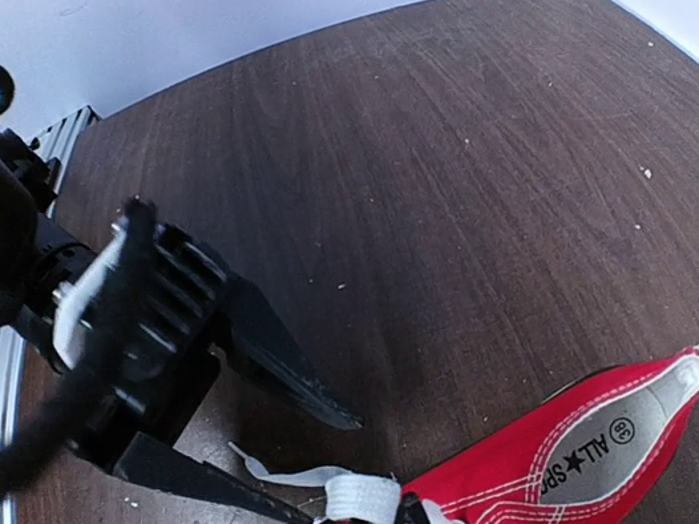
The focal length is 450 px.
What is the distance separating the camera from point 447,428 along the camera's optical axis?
0.717 feet

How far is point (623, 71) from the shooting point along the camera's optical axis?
34.7 cm

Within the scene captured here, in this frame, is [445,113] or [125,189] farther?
[125,189]

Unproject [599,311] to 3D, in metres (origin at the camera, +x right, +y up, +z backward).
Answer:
(0.144, -0.029, -0.232)

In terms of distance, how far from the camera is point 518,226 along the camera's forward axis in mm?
278

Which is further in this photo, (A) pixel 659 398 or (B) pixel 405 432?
(B) pixel 405 432

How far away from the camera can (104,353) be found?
82 millimetres

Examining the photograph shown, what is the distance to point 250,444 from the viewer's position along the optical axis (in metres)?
0.237

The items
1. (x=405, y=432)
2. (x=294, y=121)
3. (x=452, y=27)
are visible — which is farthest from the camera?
(x=452, y=27)

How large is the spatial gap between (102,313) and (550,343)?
0.725ft

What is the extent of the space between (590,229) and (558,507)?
19.0 centimetres

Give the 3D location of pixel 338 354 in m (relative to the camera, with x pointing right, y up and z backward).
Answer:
(-0.007, -0.053, -0.257)

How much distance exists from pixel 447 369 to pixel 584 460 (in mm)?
104

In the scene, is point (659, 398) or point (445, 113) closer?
point (659, 398)

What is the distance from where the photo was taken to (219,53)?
54.6cm

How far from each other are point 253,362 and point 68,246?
10.4 cm

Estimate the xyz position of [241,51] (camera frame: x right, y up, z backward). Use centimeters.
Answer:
(-14.8, 28.1, -55.0)

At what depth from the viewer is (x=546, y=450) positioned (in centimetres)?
14.6

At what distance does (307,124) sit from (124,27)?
12.96 inches

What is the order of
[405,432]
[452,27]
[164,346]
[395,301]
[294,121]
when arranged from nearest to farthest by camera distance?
[164,346]
[405,432]
[395,301]
[294,121]
[452,27]

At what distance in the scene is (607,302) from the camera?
23.3 cm

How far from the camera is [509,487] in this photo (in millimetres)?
142

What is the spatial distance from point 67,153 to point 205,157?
0.249m
